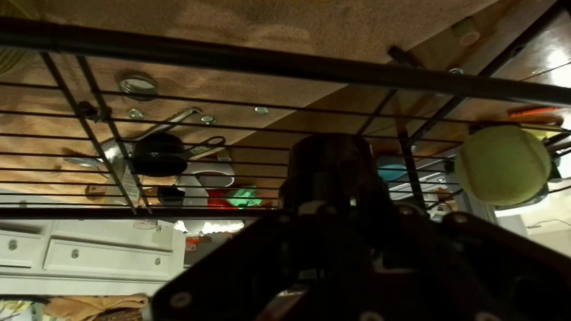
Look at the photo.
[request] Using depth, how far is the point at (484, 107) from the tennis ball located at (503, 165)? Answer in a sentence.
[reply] The real-world distance between the point at (484, 107) and the tennis ball located at (503, 165) is approximately 0.292 m.
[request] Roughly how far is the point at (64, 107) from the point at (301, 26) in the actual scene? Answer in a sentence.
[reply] distance from the point at (64, 107) to the point at (301, 26) is roughly 0.329 m
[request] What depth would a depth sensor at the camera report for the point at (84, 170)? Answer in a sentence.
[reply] The range from the camera to the point at (84, 170) is 0.581 m.
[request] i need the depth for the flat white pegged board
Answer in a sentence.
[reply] I'd need a view that shows the flat white pegged board, and this one doesn't.
